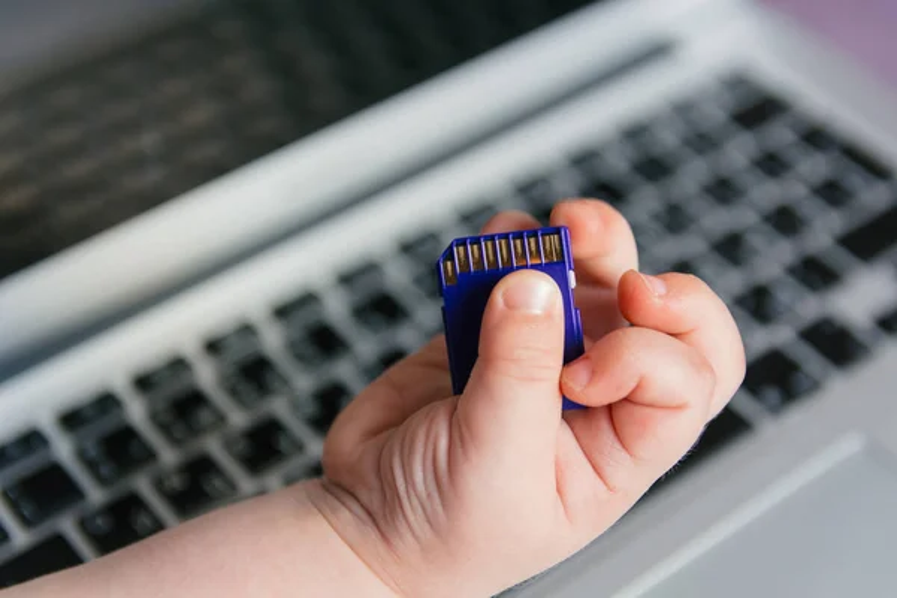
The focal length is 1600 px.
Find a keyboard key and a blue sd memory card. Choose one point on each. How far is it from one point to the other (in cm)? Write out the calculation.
Keyboard key: at (120, 523), depth ~ 34.1 cm
Blue sd memory card: at (485, 274), depth ~ 28.8 cm
Offset in the image plane ~ 9.3 cm
Depth offset = 34.1 - 28.8 = 5.3 cm
Distance = sqrt(offset in the image plane**2 + depth offset**2) = sqrt(9.3**2 + 5.3**2) = 10.7 cm
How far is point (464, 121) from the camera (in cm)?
41.2
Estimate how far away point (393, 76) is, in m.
0.40
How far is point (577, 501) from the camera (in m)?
0.31
